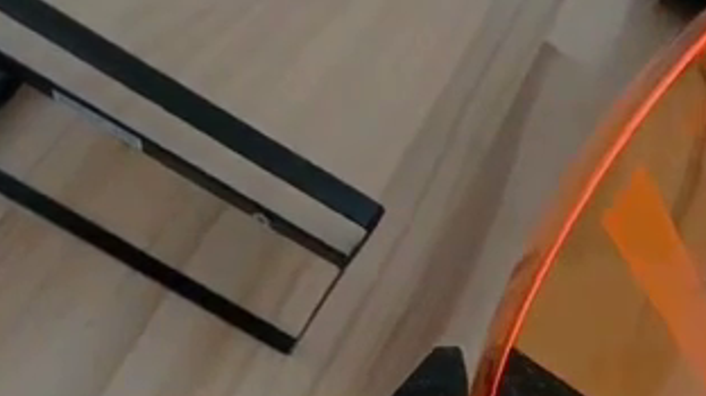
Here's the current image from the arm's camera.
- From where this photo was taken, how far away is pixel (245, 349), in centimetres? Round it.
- 39 centimetres or so.
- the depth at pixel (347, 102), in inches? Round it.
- Close to 12 inches.
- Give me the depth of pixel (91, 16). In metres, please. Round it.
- It's 0.28 metres away.
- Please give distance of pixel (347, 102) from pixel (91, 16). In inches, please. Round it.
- Somewhere around 4 inches.
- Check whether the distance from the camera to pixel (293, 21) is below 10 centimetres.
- No
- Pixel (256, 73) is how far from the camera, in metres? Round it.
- 0.29 metres, roughly.
